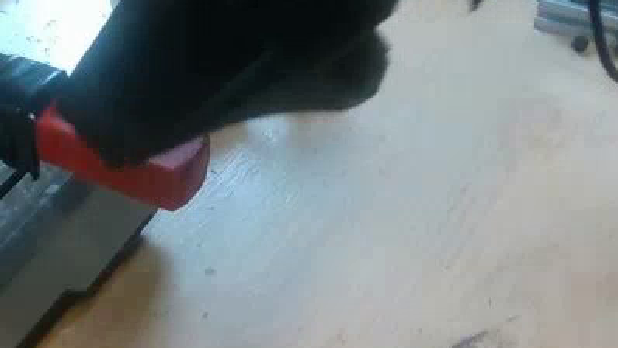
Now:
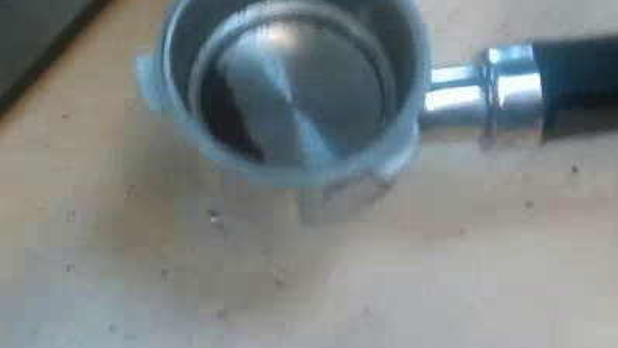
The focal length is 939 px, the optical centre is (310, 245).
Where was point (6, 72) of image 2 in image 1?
out of view
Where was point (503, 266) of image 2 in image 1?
out of view
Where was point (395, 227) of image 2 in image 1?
out of view
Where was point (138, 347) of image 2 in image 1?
out of view
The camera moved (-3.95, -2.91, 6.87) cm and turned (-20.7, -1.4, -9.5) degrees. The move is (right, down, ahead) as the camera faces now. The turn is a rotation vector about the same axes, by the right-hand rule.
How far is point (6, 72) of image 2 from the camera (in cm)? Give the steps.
Match in image 1: out of view, so can't triangulate
Estimated depth ~ 27.2 cm
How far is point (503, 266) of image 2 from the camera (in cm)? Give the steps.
Match in image 1: out of view, so can't triangulate
Estimated depth ~ 29.3 cm
